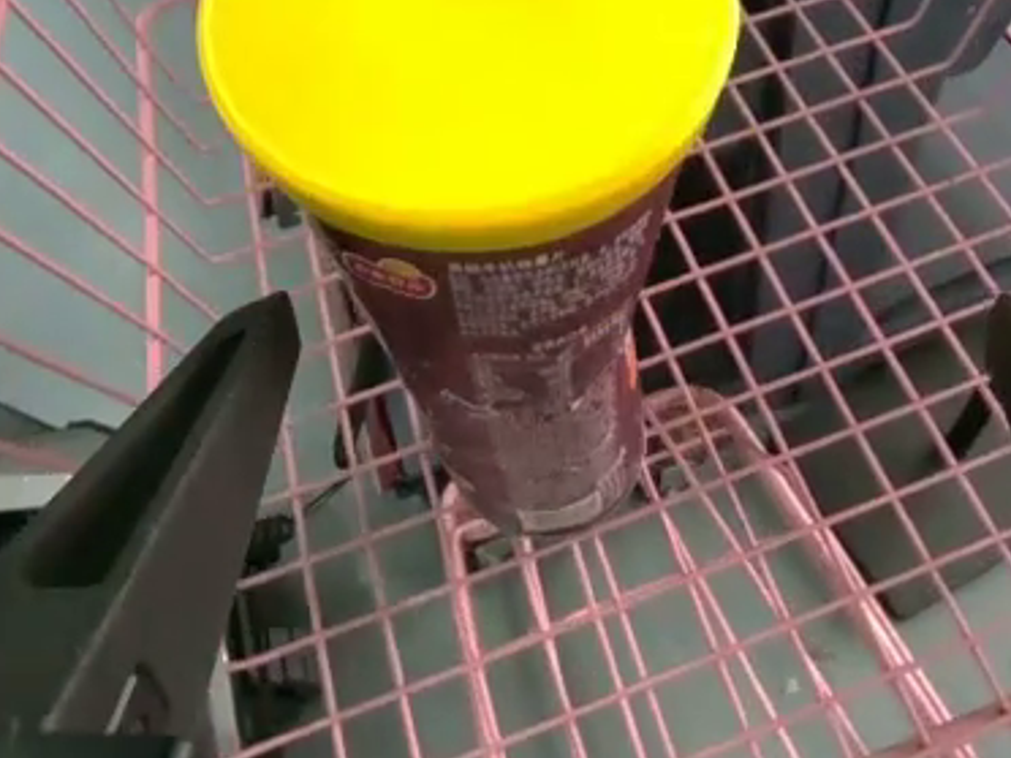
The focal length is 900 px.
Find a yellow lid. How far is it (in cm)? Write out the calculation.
Pixel: (471, 17)
Edges: (202, 58), (732, 58)
Apparent size = 732 - 202 = 530 px
Actual size ≈ 7.0 cm
Distance = focal length * actual size / apparent size = 900 * 7.0 / 530 = 11.9 cm
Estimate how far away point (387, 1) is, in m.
0.12
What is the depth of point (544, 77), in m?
0.12
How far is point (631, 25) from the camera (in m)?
0.12
